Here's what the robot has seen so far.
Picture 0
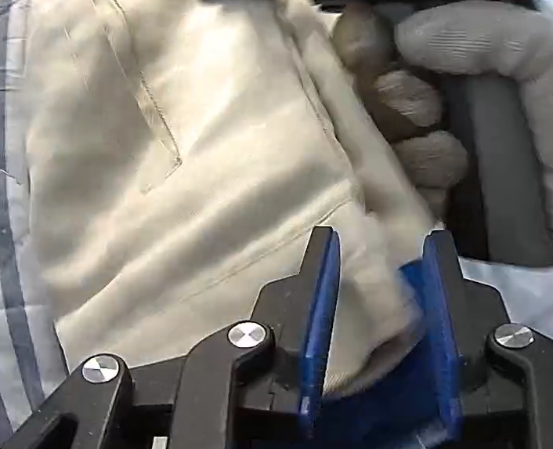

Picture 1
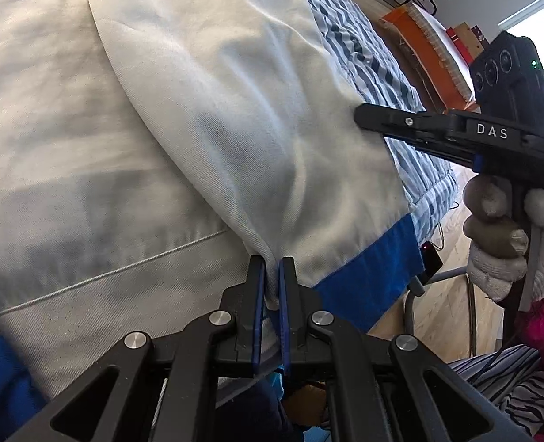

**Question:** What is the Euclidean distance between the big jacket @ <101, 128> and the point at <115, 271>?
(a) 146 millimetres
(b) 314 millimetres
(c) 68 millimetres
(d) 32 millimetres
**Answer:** c

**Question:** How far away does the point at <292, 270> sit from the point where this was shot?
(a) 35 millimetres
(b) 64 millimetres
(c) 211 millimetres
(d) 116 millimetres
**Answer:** d

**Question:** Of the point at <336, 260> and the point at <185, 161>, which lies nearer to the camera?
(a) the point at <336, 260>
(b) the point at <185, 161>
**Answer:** b

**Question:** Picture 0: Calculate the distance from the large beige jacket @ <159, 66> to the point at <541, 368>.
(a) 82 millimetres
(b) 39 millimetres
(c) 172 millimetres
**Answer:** c

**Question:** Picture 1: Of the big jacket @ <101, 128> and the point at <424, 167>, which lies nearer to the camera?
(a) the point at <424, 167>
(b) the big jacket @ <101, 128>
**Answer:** b

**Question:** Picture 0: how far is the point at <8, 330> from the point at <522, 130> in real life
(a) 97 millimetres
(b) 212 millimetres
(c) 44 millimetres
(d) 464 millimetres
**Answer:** b

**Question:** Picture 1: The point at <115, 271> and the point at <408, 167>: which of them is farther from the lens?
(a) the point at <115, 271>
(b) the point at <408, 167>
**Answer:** b

